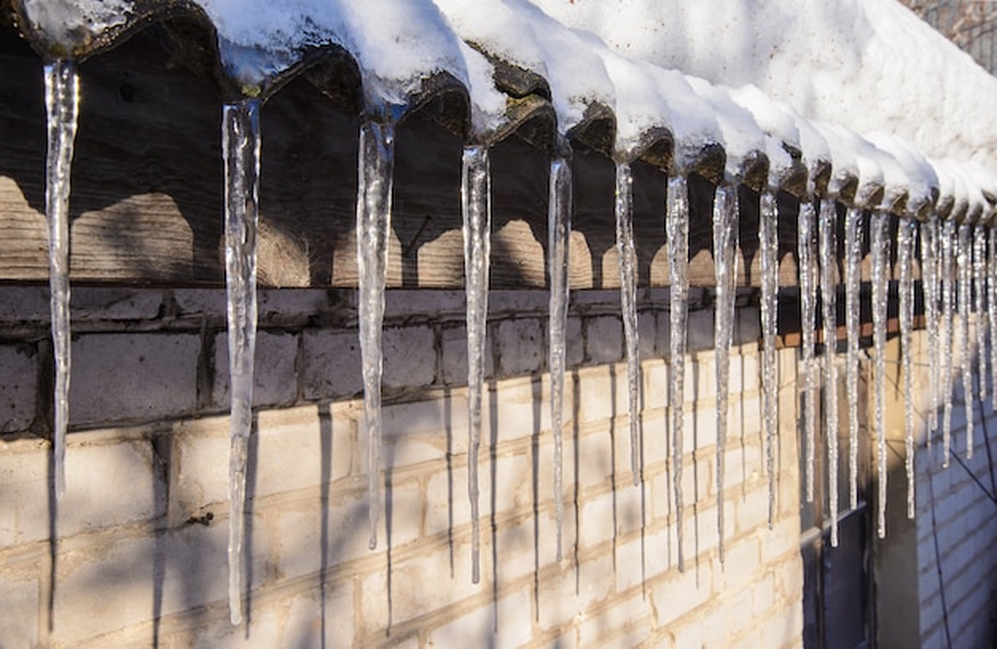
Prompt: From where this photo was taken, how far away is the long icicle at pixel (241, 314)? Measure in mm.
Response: ~647 millimetres.

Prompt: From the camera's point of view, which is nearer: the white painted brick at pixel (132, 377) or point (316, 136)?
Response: Point (316, 136).

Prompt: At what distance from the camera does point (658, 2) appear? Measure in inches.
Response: ~40.3 inches.

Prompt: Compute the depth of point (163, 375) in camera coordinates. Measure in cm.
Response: ~88.7 centimetres.

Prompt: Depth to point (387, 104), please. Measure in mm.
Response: ~592 millimetres.

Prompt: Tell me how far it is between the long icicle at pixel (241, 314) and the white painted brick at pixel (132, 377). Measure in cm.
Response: ~28.4 centimetres.

